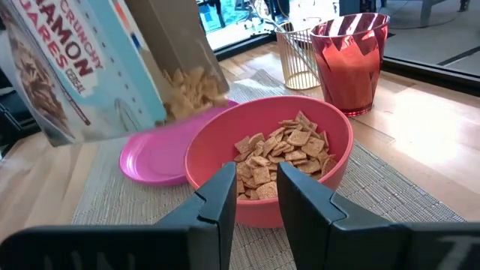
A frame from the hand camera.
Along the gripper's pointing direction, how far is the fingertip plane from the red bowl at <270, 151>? 0.146 metres.
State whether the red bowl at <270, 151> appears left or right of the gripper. Right.
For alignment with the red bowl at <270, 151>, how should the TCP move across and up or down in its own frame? 0.022 metres right / 0.052 metres down.
